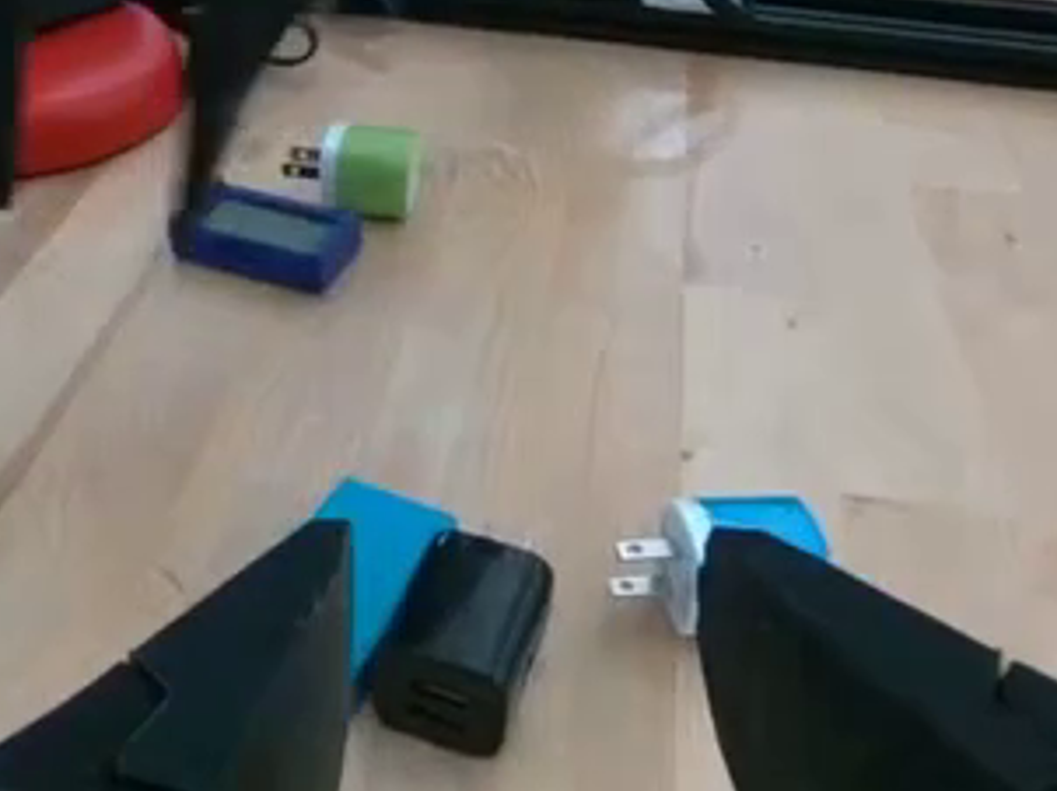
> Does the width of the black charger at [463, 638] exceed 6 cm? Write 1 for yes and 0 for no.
0
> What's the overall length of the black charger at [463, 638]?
1.8 in
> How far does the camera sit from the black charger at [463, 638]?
9.9 in
